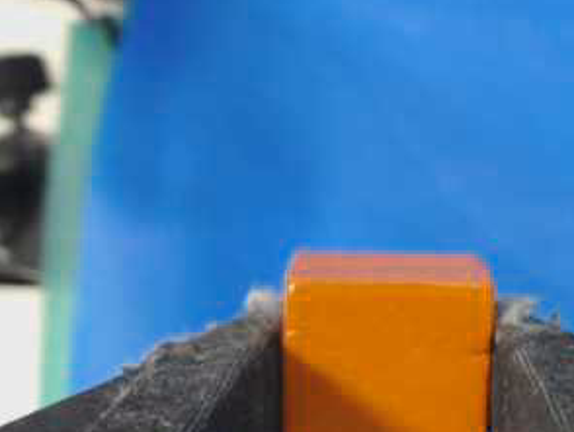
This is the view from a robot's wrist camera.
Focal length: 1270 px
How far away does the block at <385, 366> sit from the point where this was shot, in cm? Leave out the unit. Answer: 14.9
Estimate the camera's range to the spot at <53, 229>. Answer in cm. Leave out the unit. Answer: 36.0
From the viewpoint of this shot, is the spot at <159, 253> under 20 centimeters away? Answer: no
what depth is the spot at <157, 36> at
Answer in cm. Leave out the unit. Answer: 36.5
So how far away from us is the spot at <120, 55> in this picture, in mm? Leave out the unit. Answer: 358
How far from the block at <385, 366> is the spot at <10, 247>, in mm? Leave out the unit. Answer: 246
